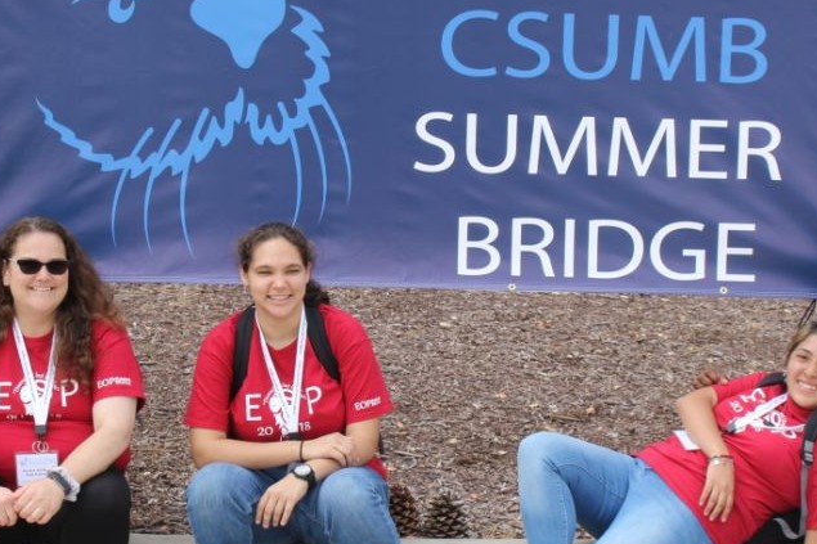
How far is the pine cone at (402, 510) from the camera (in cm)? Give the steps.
Edges: (397, 483), (411, 536)
Physical size ≈ 16.4 cm
Size in the image = √((411 − 397)² + (536 − 483)²) = 55 px
Focal length ≈ 1440 px
Distance = focal length × physical size / size in the image = 1440 × 16.4 / 55 = 429.4 cm
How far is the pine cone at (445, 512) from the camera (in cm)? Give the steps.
Edges: (420, 528), (471, 528)
Physical size ≈ 15.3 cm
Size in the image = 471 − 420 = 51 px
Distance = focal length × physical size / size in the image = 1440 × 15.3 / 51 = 432.0 cm
